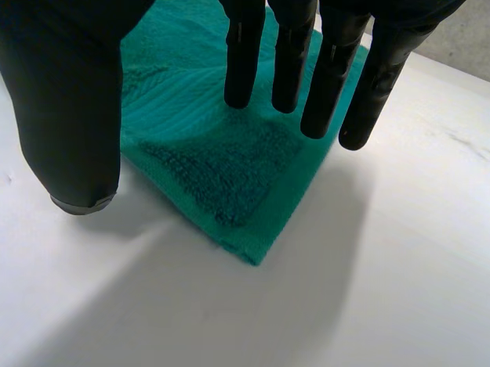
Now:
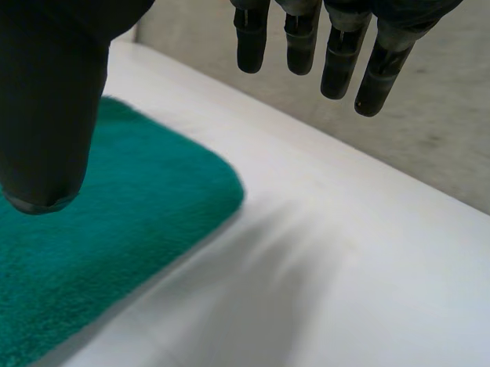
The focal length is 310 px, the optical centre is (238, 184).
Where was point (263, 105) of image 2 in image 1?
out of view
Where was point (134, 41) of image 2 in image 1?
out of view
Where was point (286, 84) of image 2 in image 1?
out of view
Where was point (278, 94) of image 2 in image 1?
out of view
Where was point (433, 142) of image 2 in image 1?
out of view
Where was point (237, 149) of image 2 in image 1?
out of view
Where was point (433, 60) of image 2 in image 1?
out of view
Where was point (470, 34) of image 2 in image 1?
out of view
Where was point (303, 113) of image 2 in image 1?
out of view
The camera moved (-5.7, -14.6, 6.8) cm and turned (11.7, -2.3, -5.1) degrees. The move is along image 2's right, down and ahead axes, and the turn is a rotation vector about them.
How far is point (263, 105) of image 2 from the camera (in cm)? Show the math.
In image 1: out of view, so can't triangulate
Depth by eye ~ 67.8 cm
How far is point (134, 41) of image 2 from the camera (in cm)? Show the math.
In image 1: out of view, so can't triangulate
Depth by eye ~ 85.2 cm
